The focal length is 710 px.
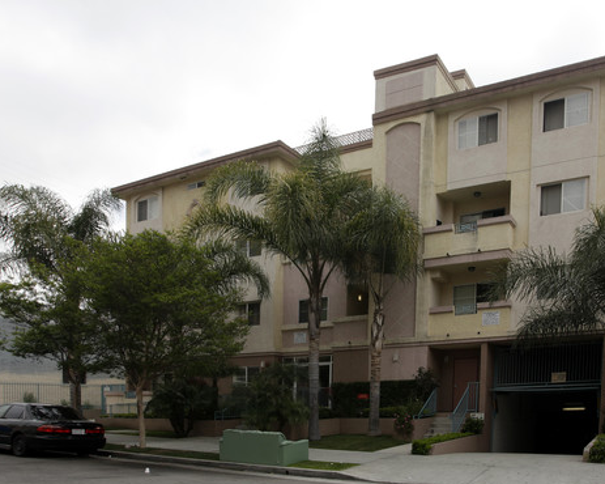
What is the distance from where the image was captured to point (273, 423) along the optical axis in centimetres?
2135

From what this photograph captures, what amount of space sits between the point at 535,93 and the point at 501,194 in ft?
11.8

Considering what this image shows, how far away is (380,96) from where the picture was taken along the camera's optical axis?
27.1 metres

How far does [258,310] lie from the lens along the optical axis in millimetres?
28852

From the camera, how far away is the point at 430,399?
2320cm

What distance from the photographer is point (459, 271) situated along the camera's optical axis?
2462 cm

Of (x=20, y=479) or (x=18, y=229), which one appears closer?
(x=20, y=479)

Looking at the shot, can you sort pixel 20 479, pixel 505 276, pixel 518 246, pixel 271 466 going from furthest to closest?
pixel 518 246
pixel 505 276
pixel 271 466
pixel 20 479

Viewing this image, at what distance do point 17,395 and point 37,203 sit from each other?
13.2 metres

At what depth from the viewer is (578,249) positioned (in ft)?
58.1

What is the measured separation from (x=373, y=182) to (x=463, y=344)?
6557mm

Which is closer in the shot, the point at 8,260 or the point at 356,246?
the point at 356,246

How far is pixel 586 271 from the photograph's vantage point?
17252 mm

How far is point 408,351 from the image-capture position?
79.4 feet

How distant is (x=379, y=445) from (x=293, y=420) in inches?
101

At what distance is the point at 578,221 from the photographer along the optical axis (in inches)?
861

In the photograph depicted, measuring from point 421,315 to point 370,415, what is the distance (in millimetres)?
3907

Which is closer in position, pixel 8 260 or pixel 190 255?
pixel 190 255

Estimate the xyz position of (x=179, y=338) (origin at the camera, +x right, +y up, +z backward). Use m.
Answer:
(-3.37, -2.63, -19.34)

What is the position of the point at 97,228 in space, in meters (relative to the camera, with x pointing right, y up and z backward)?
(-7.71, 0.51, -26.35)

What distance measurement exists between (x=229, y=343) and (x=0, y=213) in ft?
34.9

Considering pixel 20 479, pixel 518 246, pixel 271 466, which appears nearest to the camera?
pixel 20 479

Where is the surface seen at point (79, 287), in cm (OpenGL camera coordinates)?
(-617, -124, -1937)
